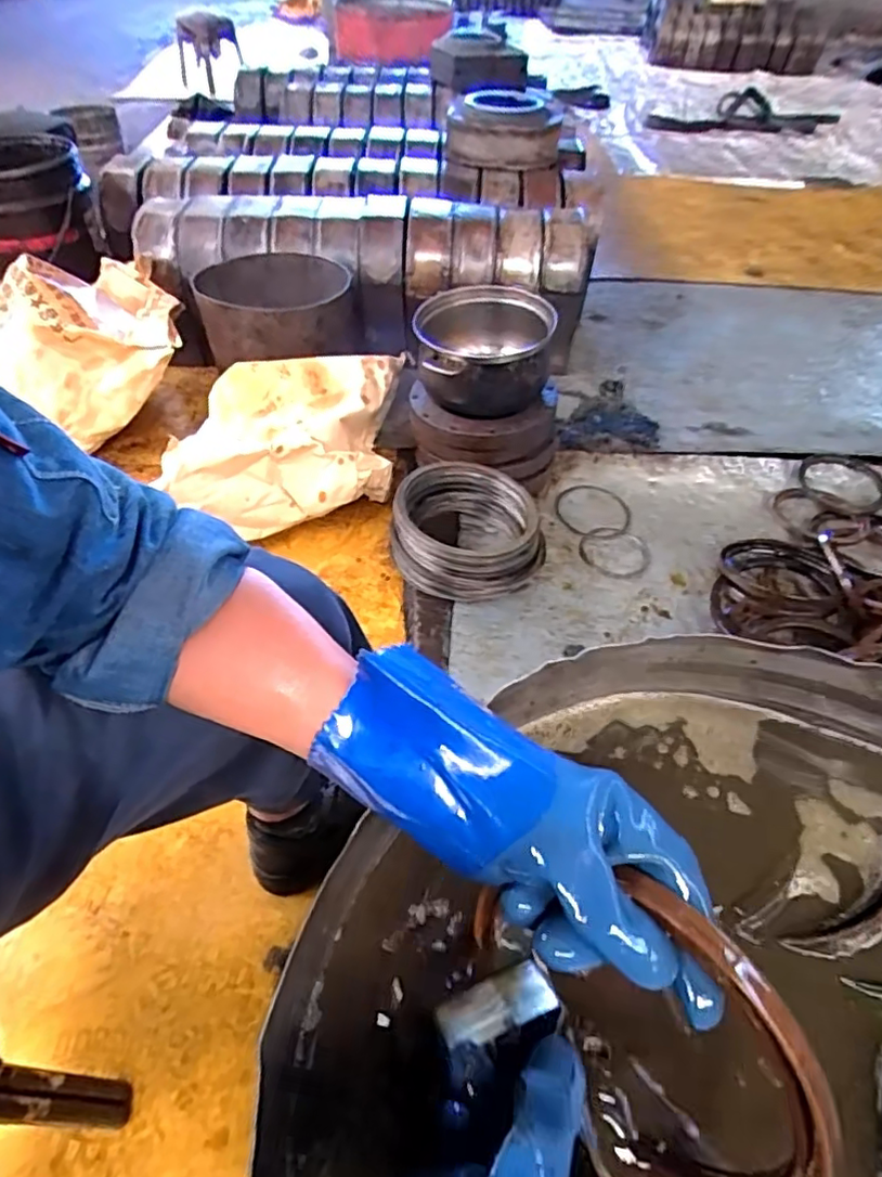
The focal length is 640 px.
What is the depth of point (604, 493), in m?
1.145
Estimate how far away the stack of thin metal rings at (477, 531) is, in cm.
100.3
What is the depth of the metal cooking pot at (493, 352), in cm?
108.8
